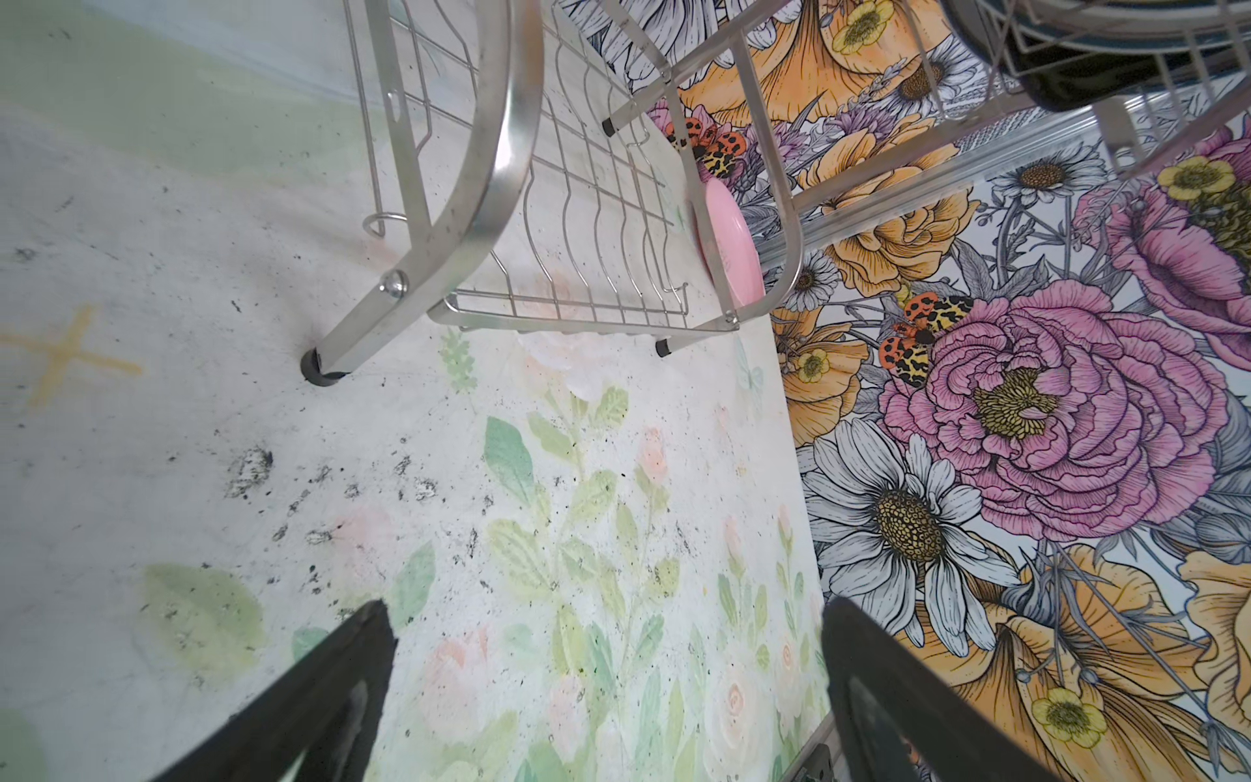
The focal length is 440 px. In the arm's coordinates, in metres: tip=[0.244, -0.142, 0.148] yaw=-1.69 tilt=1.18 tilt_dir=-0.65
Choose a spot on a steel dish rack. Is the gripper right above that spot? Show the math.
Steel dish rack: at (554, 218)
Going straight down, the gripper lands at: (331, 622)
Offset right in the picture ≈ 0.095 m
Offset up in the picture ≈ 0.266 m
Picture right, in the arm's axes = (cos(yaw), sin(yaw)) = (cos(-1.69), sin(-1.69)) = (-0.119, -0.993)
Picture up, in the arm's axes = (-sin(yaw), cos(yaw)) = (0.993, -0.119)
Move = offset right · picture right + offset up · picture up = 0.095 · (-0.119, -0.993) + 0.266 · (0.993, -0.119) = (0.253, -0.126) m
Target = tip + move = (0.244, -0.142) + (0.253, -0.126) = (0.497, -0.268) m
Distance to move = √(0.253² + (-0.126)²) = 0.283 m
Lined up (within 0.02 m)? 0.283 ≥ 0.02, so no
